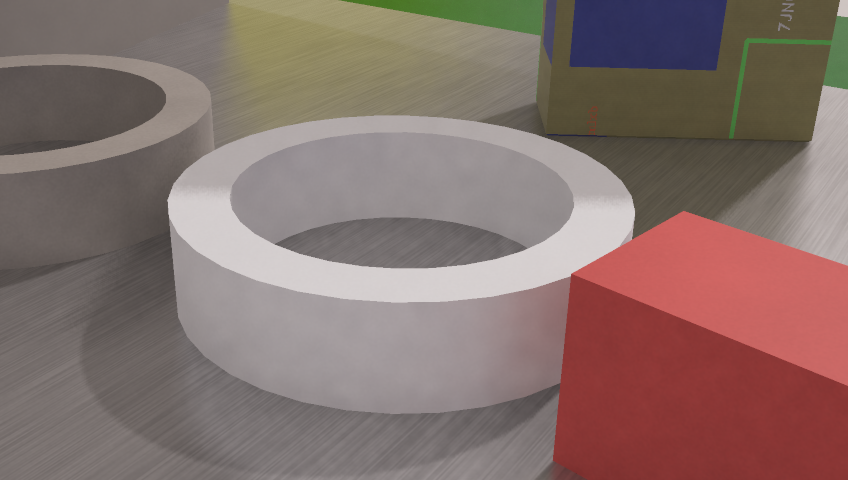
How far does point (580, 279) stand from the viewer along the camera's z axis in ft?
0.537

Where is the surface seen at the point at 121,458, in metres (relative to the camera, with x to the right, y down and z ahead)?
(-0.053, 0.038, 0.178)

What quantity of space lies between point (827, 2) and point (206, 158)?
0.644 feet

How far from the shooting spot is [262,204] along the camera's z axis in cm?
24.7

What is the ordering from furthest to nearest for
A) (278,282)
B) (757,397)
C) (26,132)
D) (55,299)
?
(26,132) → (55,299) → (278,282) → (757,397)

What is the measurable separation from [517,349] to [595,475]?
0.029 metres

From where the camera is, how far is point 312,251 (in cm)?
25.3

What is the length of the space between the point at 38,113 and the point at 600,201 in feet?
0.599

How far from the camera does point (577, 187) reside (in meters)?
0.232

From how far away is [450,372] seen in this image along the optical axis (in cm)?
19.0

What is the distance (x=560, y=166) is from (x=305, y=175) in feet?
0.209

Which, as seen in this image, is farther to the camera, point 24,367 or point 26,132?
point 26,132

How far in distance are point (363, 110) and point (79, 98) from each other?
0.305ft

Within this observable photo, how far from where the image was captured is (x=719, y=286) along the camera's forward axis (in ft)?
0.531

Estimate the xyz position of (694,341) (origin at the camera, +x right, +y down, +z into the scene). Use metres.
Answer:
(0.040, 0.015, 0.152)

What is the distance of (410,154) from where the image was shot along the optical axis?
10.42 inches

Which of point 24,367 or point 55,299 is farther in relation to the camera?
point 55,299

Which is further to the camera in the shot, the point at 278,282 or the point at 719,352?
the point at 278,282

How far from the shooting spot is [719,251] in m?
0.173

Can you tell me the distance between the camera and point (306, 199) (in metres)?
0.260

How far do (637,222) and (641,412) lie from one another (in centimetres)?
11.7

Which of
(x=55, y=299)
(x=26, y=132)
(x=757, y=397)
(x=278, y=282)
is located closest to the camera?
(x=757, y=397)

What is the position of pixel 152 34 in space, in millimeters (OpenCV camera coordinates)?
(-114, -87, 431)
